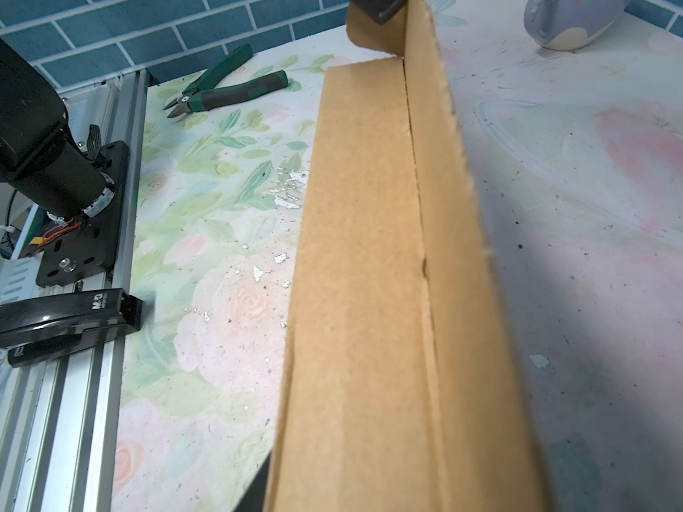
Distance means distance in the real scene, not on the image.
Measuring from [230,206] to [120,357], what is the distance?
0.165 meters

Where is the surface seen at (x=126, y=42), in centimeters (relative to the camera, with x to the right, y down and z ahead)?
(-35.4, -33.0, 51.4)

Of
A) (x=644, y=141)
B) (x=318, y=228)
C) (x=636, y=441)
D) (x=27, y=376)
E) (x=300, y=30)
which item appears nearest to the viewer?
(x=318, y=228)

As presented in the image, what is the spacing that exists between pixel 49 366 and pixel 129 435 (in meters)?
0.110

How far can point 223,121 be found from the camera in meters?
0.419

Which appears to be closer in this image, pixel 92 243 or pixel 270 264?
pixel 270 264

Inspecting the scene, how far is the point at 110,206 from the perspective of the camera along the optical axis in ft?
1.131

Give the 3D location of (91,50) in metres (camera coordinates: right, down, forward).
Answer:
(-0.405, -0.313, 0.509)

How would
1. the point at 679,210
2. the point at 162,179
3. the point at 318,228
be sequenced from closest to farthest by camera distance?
the point at 318,228 → the point at 679,210 → the point at 162,179

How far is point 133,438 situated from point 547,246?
1.174 ft

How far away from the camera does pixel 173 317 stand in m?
0.264

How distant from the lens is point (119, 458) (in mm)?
211

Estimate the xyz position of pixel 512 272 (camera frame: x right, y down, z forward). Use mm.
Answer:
(143, 13, 233)

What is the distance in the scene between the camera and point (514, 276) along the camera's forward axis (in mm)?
231

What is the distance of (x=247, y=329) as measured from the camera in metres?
0.246

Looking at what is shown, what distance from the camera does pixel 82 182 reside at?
0.326 metres

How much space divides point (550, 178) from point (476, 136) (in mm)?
90

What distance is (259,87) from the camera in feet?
1.414

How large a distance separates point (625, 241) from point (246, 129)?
1.404ft

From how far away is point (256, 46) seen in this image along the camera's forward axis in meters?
0.563

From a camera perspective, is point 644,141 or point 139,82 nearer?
point 644,141

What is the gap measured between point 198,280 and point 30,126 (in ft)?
0.614

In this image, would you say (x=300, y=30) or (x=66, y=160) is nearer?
(x=66, y=160)
